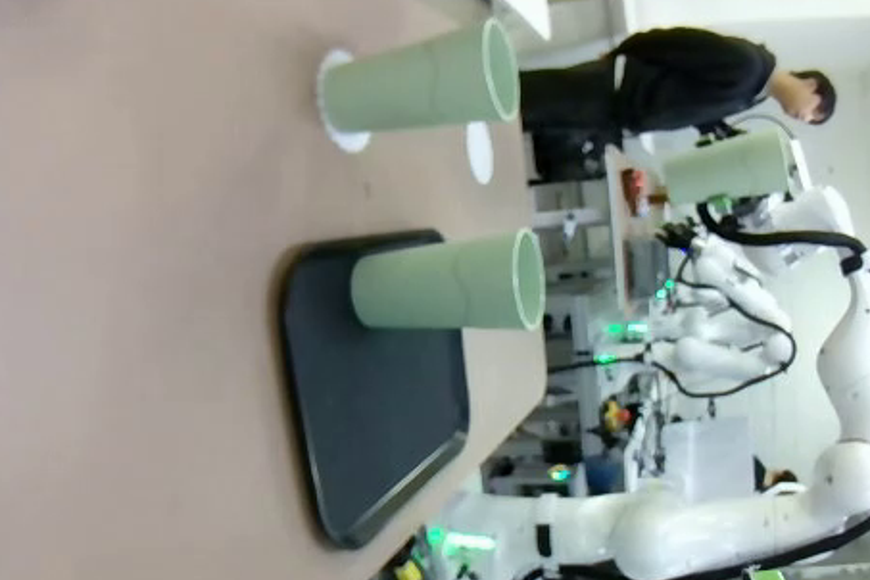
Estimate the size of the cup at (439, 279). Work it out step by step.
True size: about 17.3 cm
Edge pixels: (352, 279), (542, 279)
Size in the image = 542 - 352 = 190 px
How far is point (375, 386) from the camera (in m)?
0.657
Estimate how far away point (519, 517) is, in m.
1.098
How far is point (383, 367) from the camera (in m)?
0.675
